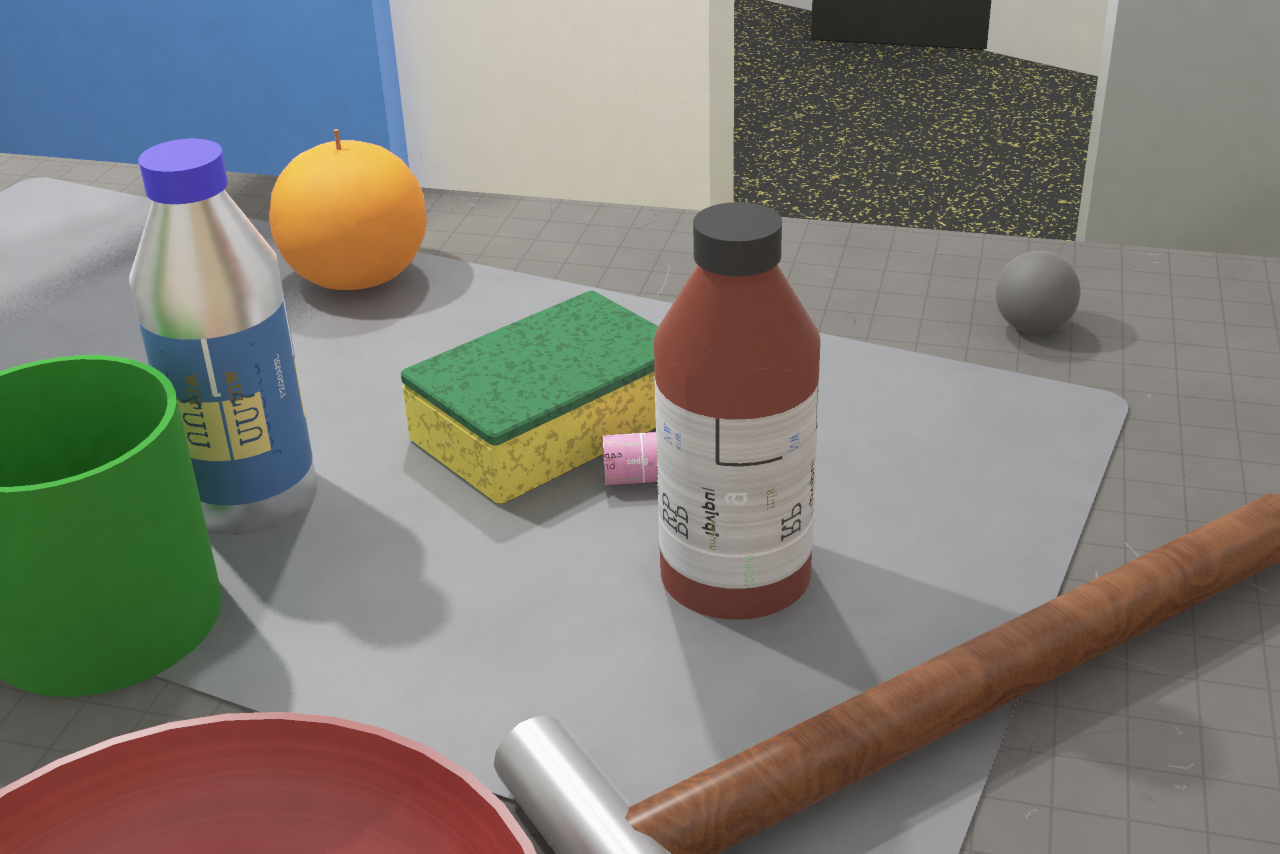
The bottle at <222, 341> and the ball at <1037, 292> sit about 0.37 m from each other.
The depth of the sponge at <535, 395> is 0.65 m.
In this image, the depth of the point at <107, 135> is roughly 2.33 m.
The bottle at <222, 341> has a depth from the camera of 0.58 m.
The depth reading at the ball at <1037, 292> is 0.73 m.
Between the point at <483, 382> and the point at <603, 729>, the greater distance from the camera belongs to the point at <483, 382>.
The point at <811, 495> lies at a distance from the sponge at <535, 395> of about 0.14 m.
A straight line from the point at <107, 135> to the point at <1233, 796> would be 2.15 m long.
